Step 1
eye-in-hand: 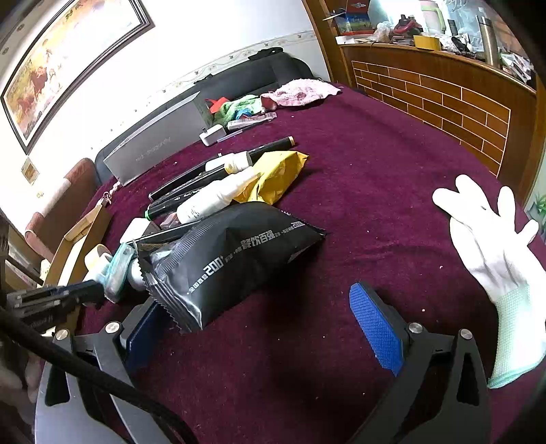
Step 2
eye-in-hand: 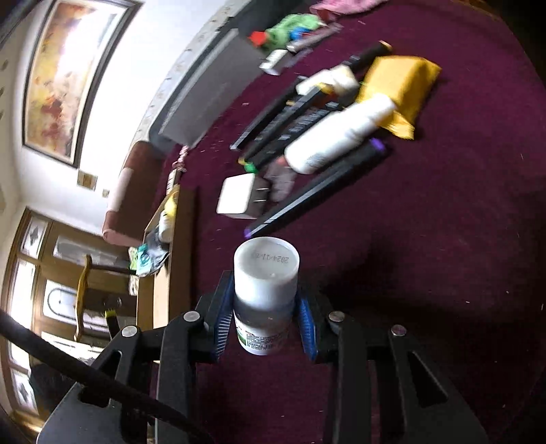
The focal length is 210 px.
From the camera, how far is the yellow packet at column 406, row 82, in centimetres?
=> 9.8
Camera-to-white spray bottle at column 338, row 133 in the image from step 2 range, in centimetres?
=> 13.7
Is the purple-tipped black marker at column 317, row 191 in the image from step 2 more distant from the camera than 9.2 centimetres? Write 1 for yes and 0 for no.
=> 1
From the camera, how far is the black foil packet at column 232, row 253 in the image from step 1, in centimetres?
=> 10.4
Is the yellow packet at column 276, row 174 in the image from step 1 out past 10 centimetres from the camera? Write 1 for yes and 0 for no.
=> 1
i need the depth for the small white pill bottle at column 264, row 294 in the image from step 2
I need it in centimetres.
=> 8.6
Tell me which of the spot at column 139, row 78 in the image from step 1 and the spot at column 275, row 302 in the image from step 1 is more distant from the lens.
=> spot at column 139, row 78 in the image from step 1
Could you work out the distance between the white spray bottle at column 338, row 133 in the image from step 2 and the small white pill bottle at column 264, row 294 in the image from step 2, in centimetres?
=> 12.2
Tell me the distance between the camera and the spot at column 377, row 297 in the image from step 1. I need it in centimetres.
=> 8.7
